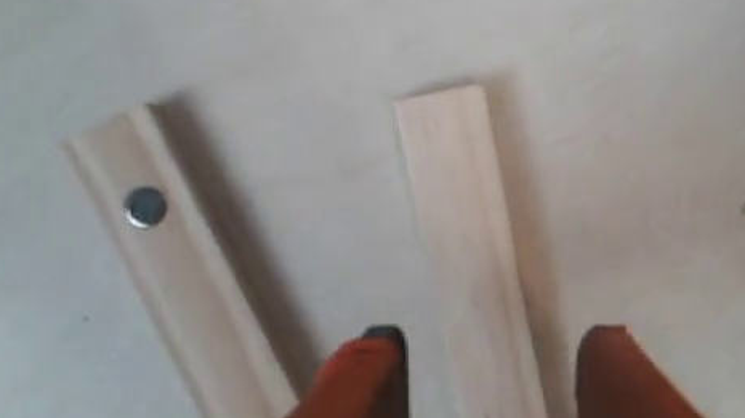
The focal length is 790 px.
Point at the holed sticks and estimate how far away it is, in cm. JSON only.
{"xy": [173, 258], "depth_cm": 15.2}
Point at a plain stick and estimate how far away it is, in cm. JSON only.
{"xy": [468, 241], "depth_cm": 15.5}
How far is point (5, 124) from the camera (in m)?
0.150
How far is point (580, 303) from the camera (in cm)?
15.8
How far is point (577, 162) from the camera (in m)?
0.157
